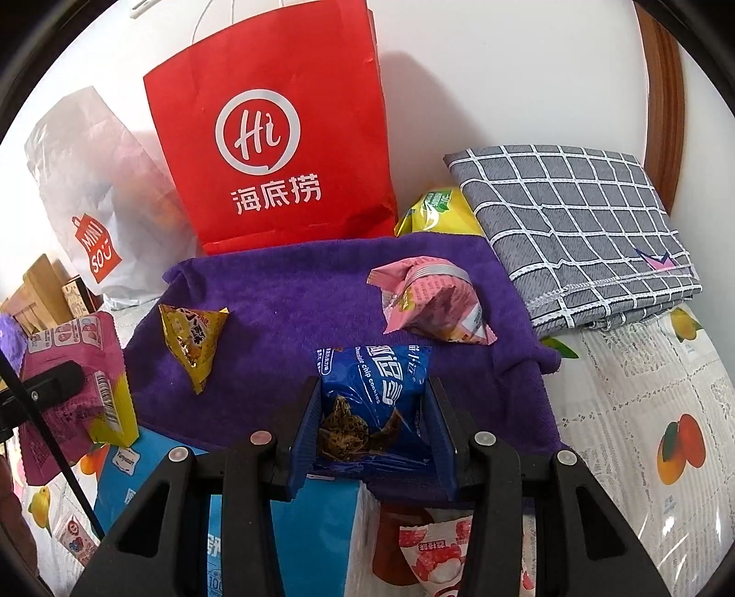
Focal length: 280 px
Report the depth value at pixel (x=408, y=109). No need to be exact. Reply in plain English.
Maybe 0.27 m.

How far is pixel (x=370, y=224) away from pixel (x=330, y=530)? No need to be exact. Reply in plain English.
I get 0.25 m.

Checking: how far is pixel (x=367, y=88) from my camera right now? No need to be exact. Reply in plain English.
About 0.18 m from the camera.

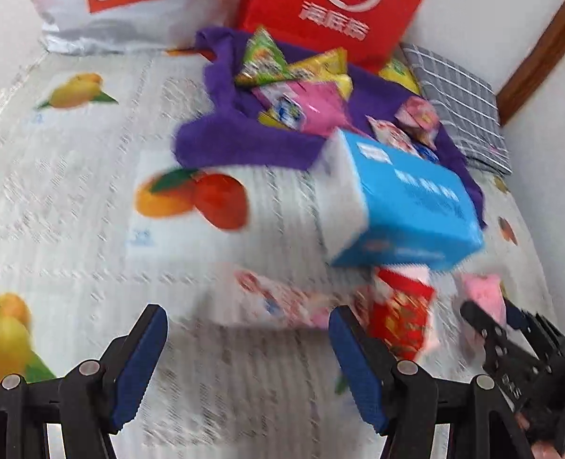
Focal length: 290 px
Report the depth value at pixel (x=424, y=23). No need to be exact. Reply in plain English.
Maybe 0.41 m.

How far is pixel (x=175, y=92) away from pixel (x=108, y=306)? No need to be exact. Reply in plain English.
I get 0.21 m.

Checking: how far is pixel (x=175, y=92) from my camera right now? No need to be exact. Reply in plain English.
About 0.25 m from the camera.

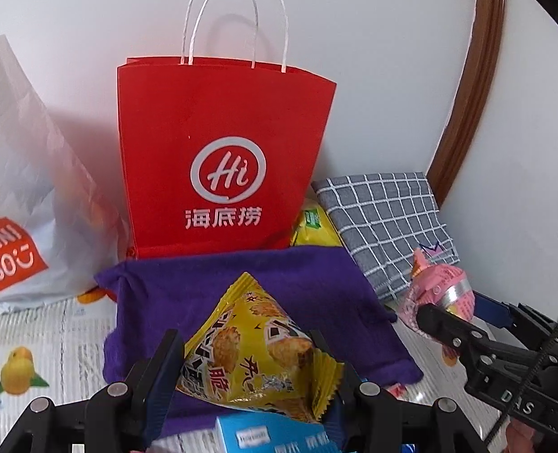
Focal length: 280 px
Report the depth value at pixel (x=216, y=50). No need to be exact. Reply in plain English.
Maybe 0.30 m.

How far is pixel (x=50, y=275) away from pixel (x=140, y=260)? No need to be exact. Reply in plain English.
I get 0.12 m.

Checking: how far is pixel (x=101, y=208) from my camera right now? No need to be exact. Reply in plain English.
About 0.29 m from the camera.

